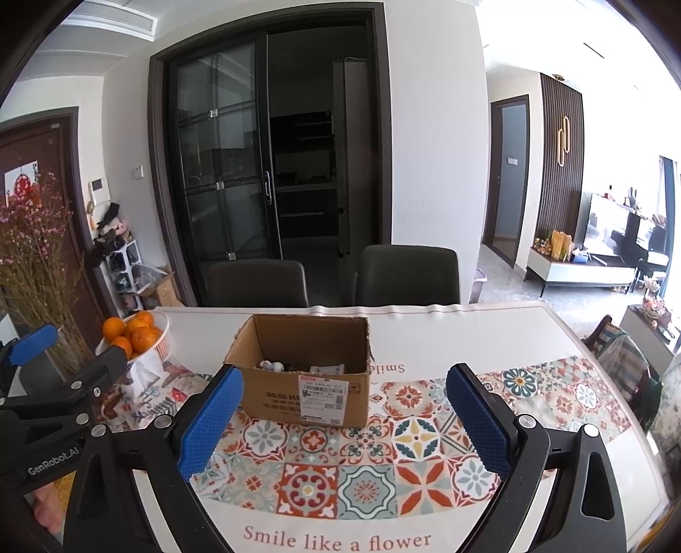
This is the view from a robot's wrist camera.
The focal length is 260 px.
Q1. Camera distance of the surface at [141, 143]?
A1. 1.195 m

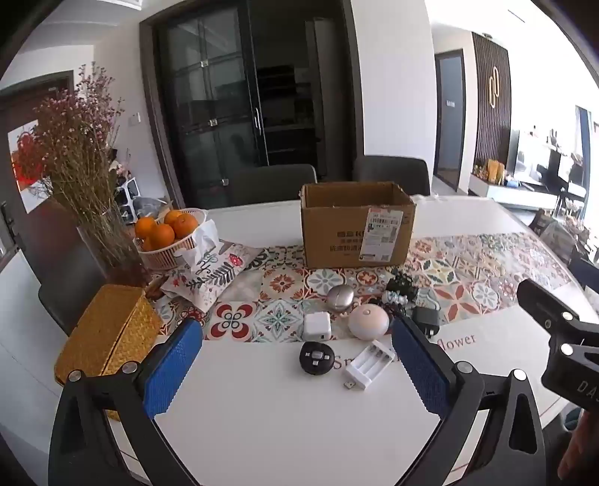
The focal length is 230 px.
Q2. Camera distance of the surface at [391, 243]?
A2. 0.470 m

